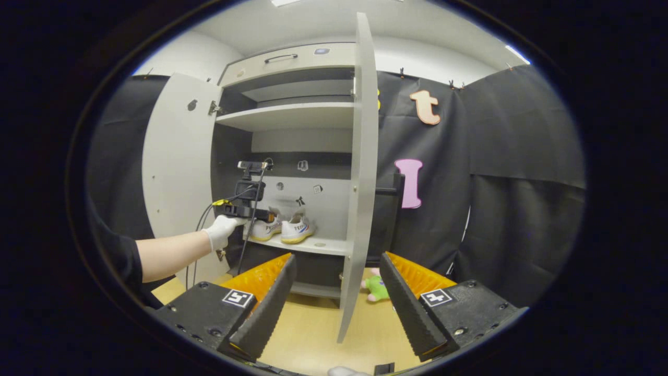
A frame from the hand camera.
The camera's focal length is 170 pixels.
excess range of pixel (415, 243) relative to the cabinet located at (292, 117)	412 millimetres
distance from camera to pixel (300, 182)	727 millimetres
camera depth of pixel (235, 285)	79 millimetres
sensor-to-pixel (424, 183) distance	867 millimetres
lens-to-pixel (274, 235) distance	517 millimetres
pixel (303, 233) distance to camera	520 millimetres
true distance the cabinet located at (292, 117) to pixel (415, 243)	1008 millimetres
